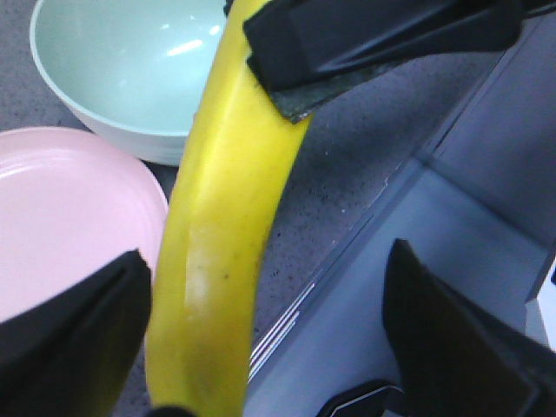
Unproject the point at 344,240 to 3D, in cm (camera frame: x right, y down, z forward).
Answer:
(5.2, 4.1, 33.9)

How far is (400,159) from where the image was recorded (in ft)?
1.240

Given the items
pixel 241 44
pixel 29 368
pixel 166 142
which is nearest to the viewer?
pixel 29 368

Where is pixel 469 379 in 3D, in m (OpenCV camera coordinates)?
(0.034, 0.034, 0.078)

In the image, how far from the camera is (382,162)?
0.374m

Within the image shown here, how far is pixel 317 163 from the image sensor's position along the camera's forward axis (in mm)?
366

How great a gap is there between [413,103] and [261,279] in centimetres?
22.6

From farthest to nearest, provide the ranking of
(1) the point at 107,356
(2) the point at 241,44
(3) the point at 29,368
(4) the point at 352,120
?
(4) the point at 352,120 → (2) the point at 241,44 → (1) the point at 107,356 → (3) the point at 29,368

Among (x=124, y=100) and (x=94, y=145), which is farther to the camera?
(x=124, y=100)

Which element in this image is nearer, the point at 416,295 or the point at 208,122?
the point at 416,295

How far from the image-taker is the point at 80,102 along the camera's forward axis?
30.5cm

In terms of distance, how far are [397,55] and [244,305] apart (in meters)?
0.090

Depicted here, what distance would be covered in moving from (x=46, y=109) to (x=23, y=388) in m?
0.355

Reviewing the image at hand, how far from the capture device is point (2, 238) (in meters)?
0.305

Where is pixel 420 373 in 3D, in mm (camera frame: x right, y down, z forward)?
(31, 40, 94)

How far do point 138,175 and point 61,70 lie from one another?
0.288 feet

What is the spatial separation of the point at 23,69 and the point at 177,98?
0.146 metres

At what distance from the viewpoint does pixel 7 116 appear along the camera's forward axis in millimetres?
360

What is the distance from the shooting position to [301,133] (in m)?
0.150

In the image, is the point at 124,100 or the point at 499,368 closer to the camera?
the point at 499,368

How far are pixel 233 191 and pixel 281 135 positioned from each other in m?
0.025

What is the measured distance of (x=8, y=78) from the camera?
38.1 cm

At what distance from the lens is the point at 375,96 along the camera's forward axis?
410mm
